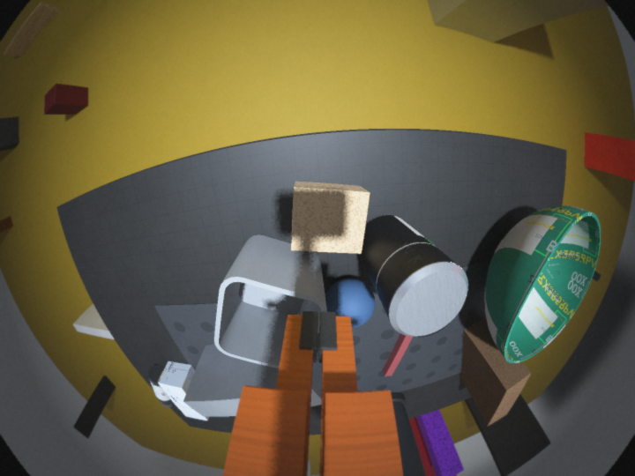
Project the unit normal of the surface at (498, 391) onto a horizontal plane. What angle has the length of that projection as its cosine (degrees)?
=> 0 degrees.
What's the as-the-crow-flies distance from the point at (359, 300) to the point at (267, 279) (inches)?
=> 4.0 in.
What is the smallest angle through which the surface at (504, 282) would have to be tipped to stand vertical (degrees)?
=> 13 degrees.
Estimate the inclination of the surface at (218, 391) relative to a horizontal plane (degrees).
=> 90 degrees.
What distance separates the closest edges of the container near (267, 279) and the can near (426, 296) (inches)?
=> 1.7 in.
